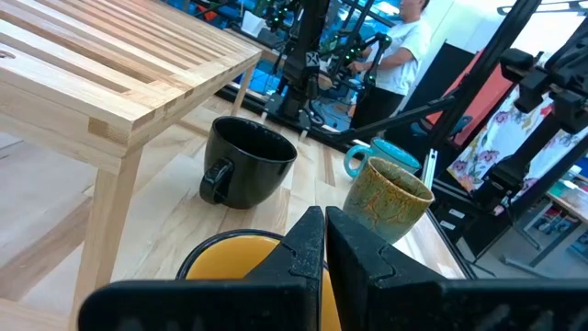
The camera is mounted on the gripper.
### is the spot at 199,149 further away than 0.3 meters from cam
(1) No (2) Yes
(2)

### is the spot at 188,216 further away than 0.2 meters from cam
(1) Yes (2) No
(1)

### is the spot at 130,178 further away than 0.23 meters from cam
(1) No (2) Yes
(1)

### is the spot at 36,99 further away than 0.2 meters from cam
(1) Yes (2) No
(2)

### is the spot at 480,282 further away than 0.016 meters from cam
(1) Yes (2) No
(1)

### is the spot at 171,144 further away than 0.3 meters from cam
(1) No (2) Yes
(2)

